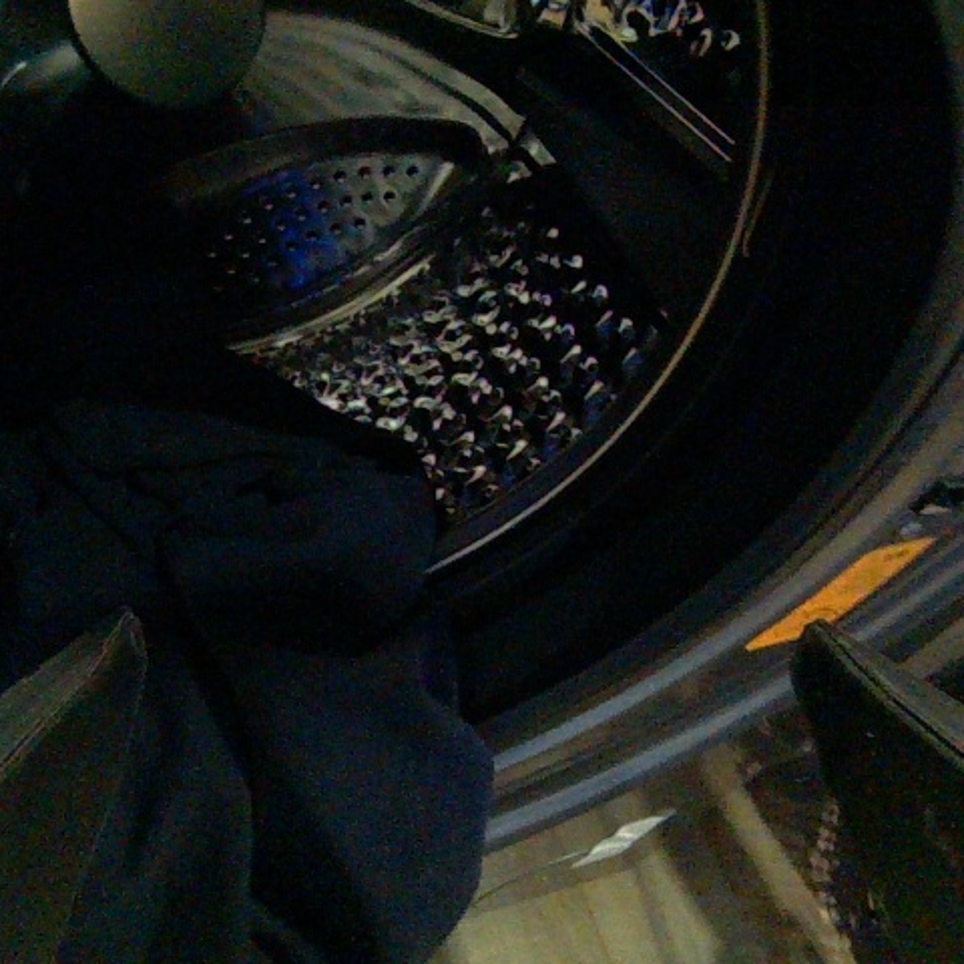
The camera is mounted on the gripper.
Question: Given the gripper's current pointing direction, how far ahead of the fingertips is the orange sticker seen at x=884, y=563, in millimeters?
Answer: 137 mm forward.

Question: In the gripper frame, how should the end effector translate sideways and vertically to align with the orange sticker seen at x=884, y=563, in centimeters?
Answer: To line the gripper up with the orange sticker seen at x=884, y=563 in its own frame, it should move 15.5 cm right and 8.5 cm down.

